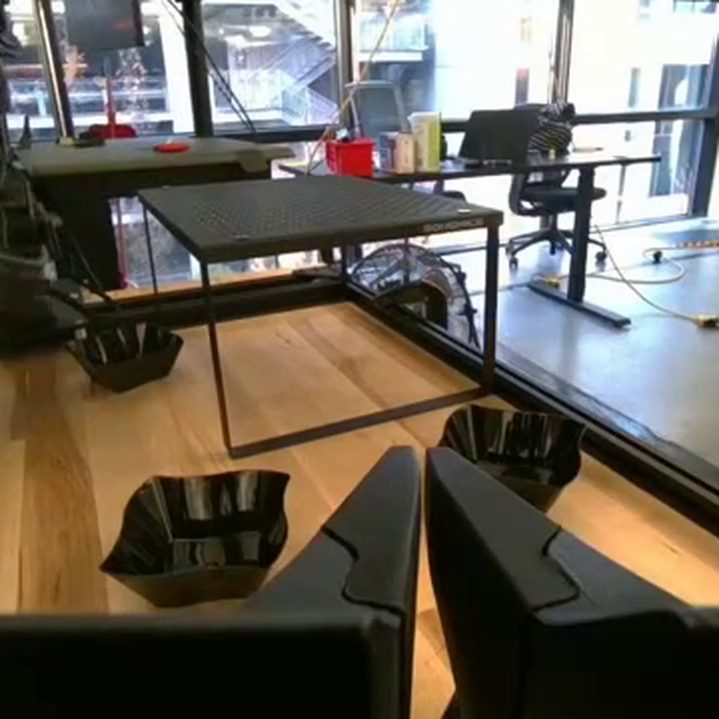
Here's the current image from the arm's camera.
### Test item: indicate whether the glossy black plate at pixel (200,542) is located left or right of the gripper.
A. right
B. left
B.

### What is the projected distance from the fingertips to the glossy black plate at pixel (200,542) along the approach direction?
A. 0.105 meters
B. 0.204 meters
B.

